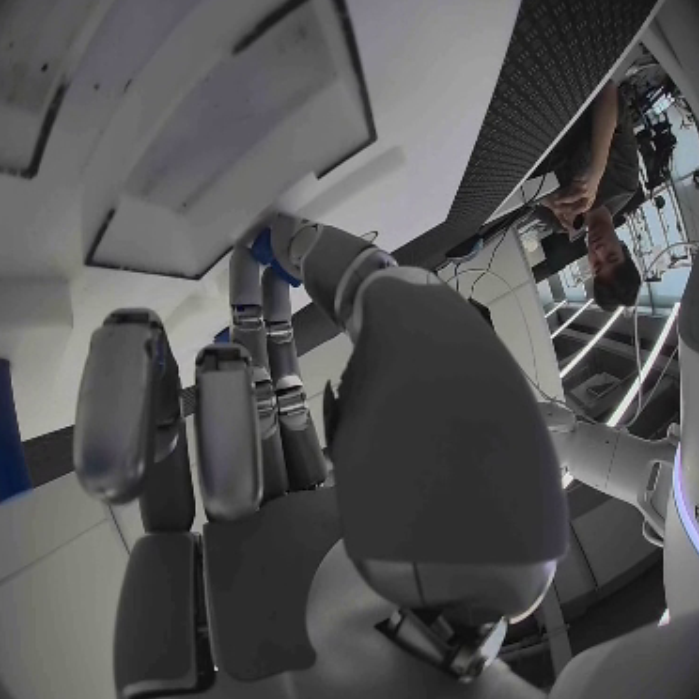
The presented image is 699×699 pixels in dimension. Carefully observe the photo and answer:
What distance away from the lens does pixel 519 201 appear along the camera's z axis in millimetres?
471

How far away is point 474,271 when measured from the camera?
3.655ft

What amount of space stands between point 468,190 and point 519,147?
62 millimetres

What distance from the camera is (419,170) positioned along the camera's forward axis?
0.397 feet

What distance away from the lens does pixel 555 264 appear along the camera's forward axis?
6.283 ft

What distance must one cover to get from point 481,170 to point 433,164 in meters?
0.100

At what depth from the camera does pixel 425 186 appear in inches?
5.71

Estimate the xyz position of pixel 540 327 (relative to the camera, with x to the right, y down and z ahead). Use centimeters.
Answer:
(104.2, -8.7, 115.7)

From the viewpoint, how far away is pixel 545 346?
1.148m

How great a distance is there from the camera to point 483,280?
4.046 feet

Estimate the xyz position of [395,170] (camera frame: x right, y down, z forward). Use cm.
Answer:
(2.3, -7.0, 11.0)

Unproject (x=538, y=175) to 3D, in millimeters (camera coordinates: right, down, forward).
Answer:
(479, -341, 474)

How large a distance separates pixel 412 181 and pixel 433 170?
0.56 inches

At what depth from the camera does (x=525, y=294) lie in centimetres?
118.1

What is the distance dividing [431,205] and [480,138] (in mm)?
59

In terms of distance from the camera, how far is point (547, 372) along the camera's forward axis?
3.775ft

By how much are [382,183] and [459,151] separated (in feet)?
0.175
